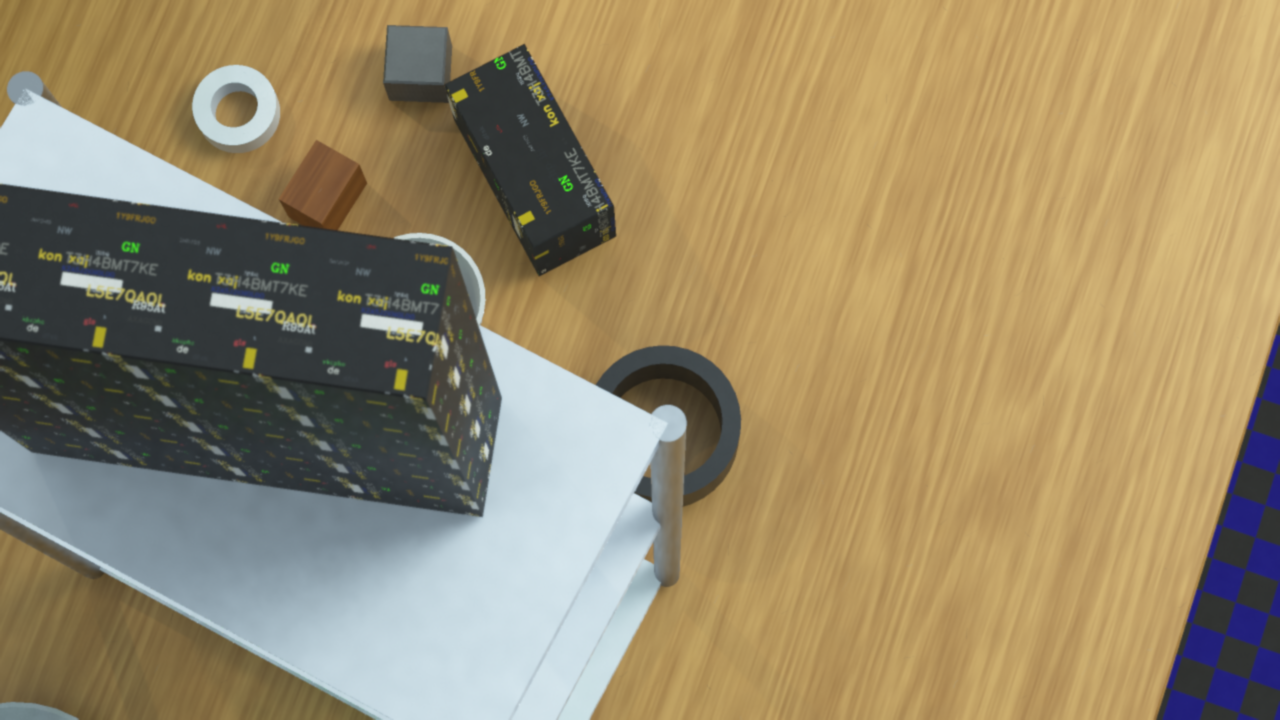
<question>From where the camera stands, is the point at (x=1262, y=417) or the block at (x=323, y=188) closer?</question>
<answer>block at (x=323, y=188)</answer>
<question>Could you estimate how far the point at (x=629, y=373) is from the camera in feet? Round it.</question>
<answer>5</answer>
<question>Camera distance of the box at (x=532, y=159) in feet? Round it.</question>
<answer>5</answer>
<question>What's the camera's distance to the point at (x=429, y=49) in feet? Round it.</question>
<answer>5</answer>
<question>Find the distance between the point at (x=606, y=388) and the camera. [feet] Round it.</question>
<answer>5</answer>
<question>Find the distance between the point at (x=1262, y=417) and the box at (x=532, y=159). [feet] Round it.</question>
<answer>3</answer>
<question>Is the point at (x=499, y=180) less than 9 ft from the camera?</question>
<answer>yep</answer>
